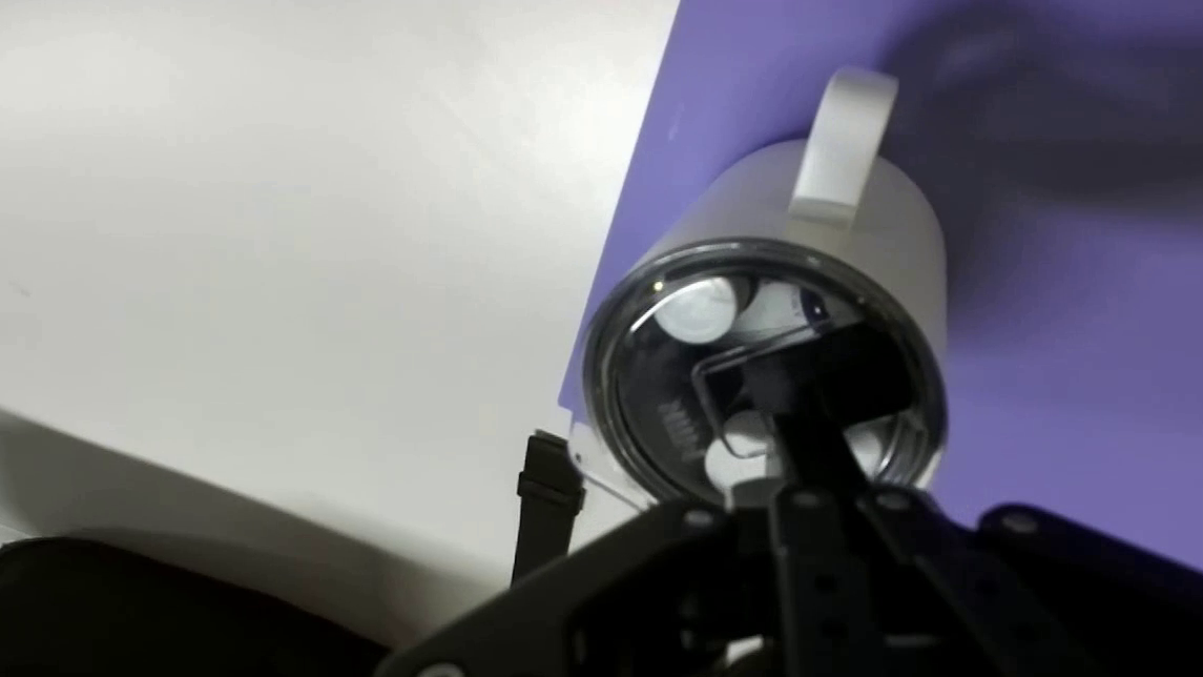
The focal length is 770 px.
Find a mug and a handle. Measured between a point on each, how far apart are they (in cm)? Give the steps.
Mug: pixel (802, 250), depth ≈ 16.0 cm
Handle: pixel (857, 96), depth ≈ 16.3 cm
Difference across the image ≈ 3.5 cm
Depth difference = 16.3 - 16.0 = 0.3 cm
Total distance = √(difference across the image² + depth difference²) = √(3.5² + 0.3²) = 3.5 cm
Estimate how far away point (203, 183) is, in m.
0.33
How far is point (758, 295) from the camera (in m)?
0.17
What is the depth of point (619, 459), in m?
0.20
